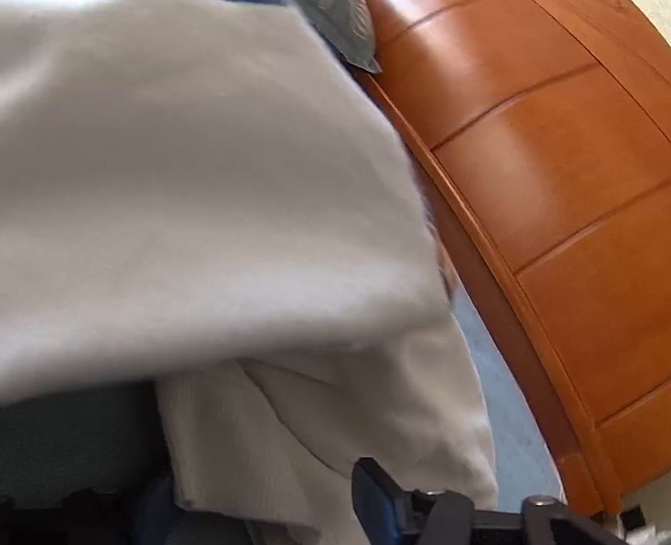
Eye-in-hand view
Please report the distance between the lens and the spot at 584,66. 0.816 metres, roughly.
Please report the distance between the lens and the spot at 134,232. 0.087 metres, roughly.
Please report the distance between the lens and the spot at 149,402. 0.138 metres, roughly.
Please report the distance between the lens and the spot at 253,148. 0.104 metres, roughly.
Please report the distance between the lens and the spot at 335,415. 0.146 metres, roughly.
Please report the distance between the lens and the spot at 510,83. 0.838 metres, roughly.
